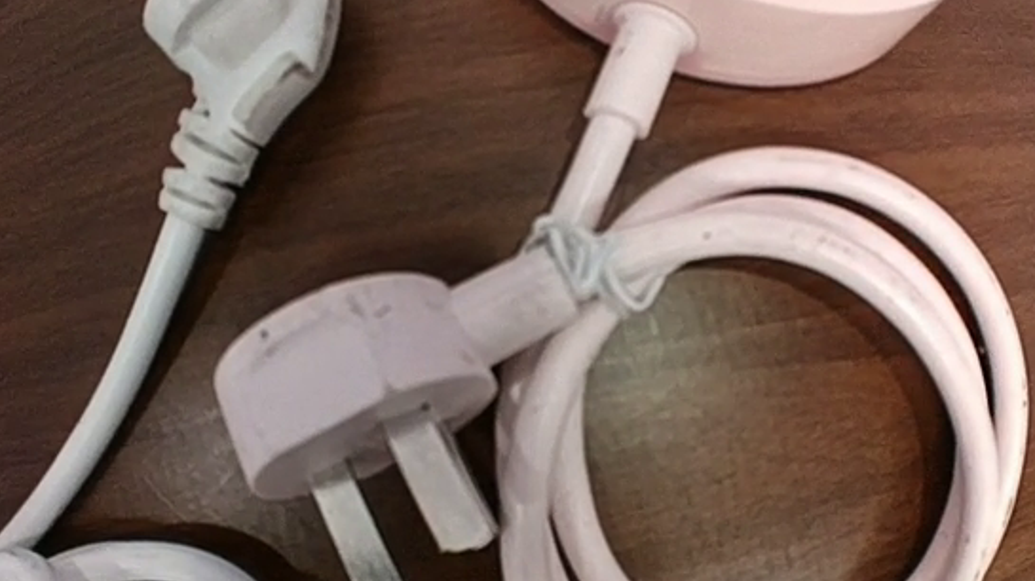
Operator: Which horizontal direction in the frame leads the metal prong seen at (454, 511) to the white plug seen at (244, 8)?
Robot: left
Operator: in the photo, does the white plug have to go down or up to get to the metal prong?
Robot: down
